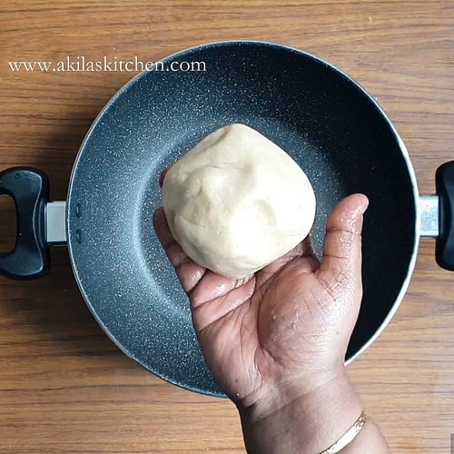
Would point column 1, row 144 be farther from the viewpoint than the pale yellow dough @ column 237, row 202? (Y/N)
Y
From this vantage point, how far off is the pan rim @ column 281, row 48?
67.8 centimetres
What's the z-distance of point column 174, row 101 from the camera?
73.7 centimetres
